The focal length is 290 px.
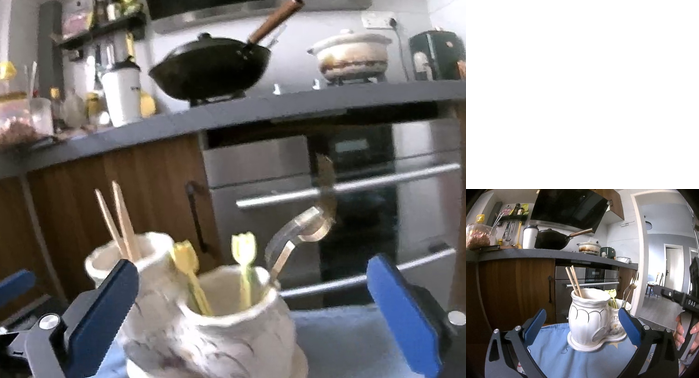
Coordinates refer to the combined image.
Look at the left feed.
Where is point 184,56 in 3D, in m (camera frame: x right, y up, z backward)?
(-0.128, 0.337, -0.668)

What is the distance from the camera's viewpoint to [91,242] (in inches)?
24.31

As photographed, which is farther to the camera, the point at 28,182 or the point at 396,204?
the point at 28,182

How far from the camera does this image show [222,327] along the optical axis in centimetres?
17.9

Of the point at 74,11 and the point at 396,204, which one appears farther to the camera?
the point at 74,11

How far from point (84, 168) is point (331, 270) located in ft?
1.955

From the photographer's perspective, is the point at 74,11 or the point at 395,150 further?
the point at 74,11

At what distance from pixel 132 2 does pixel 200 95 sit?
0.594 meters

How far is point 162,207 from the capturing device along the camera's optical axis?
0.583 meters

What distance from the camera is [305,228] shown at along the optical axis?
0.198 metres

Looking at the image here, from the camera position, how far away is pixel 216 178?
1.860ft

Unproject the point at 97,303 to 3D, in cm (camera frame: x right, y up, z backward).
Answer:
(-4.5, -3.8, -8.2)

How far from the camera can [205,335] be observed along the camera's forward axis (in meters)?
0.188

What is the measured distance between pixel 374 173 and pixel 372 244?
0.159 metres

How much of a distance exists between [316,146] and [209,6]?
2.555ft

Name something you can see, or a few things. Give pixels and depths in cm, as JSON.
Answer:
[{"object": "chopsticks", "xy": [126, 229], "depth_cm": 26.9}]

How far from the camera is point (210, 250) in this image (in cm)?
59.4

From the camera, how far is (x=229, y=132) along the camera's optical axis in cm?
61.2
